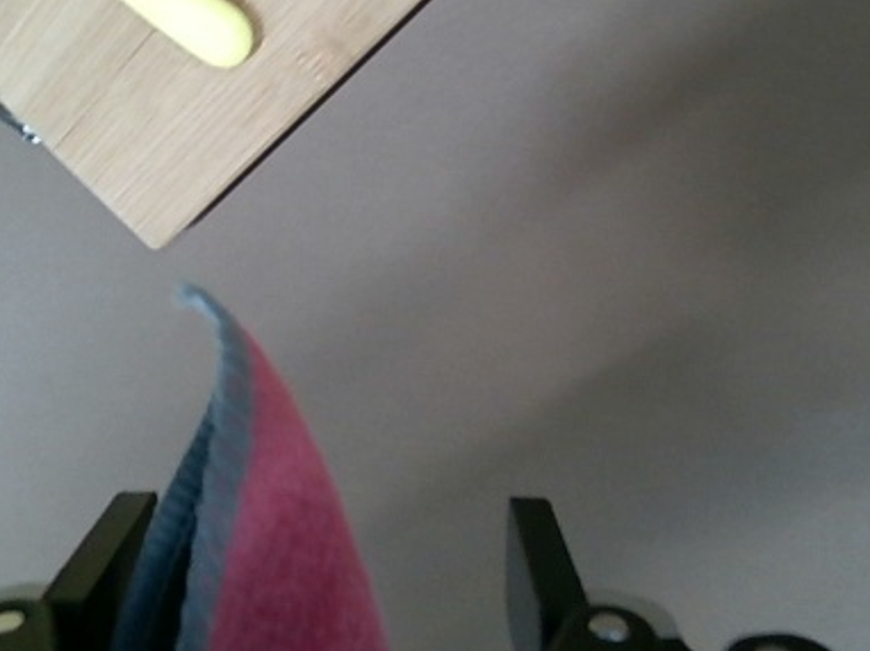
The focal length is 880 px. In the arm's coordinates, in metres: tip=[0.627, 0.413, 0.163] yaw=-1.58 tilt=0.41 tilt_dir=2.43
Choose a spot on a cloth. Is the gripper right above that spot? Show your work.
Cloth: pixel (249, 581)
Going straight down, the gripper lands at: (484, 204)
Error right in the image ≈ -0.005 m
Error up in the image ≈ 0.015 m (as if seen from straight overhead; perspective puts the point's pixel below the landing spot)
Image right, in the arm's axes = (cos(yaw), sin(yaw)) = (cos(-1.58), sin(-1.58)) = (-0.009, -1.000)
Image up, in the arm's axes = (-sin(yaw), cos(yaw)) = (1.000, -0.009)
Move = error right * image right + error up * image up = -0.005 * (-0.009, -1.000) + 0.015 * (1.000, -0.009) = (0.015, 0.005) m
Target = tip + move = (0.627, 0.413) + (0.015, 0.005) = (0.642, 0.418) m
Distance to move = sqrt(0.015^2 + 0.005^2) = 0.016 m
Lined up (within 0.02 m)? 0.016 < 0.02, so yes
